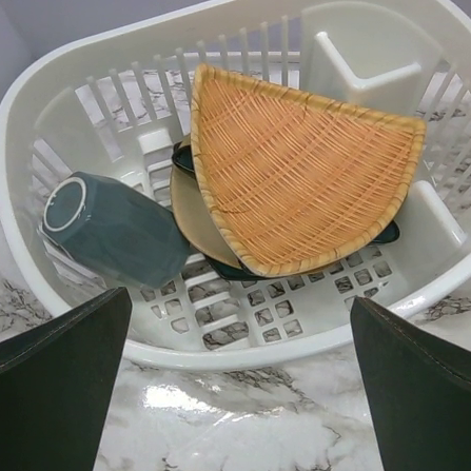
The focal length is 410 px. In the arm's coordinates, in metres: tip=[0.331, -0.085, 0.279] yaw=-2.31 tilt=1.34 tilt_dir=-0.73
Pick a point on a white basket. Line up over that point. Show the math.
White basket: at (398, 55)
Where the gripper would land: (249, 365)
Offset right in the image ≈ 0.147 m
Offset up in the image ≈ 0.317 m
Image right, in the arm's axes = (cos(yaw), sin(yaw)) = (cos(-2.31), sin(-2.31)) = (-0.674, -0.739)
Image up, in the arm's axes = (-sin(yaw), cos(yaw)) = (0.739, -0.674)
Move = offset right × image right + offset up × image up = 0.147 × (-0.674, -0.739) + 0.317 × (0.739, -0.674) = (0.135, -0.322) m
New position = tip + move = (0.331, -0.085) + (0.135, -0.322) = (0.466, -0.407) m
Distance to move = √(0.135² + (-0.322)²) = 0.349 m
Lined up to begin with (within 0.02 m)? 0.349 ≥ 0.02, so no
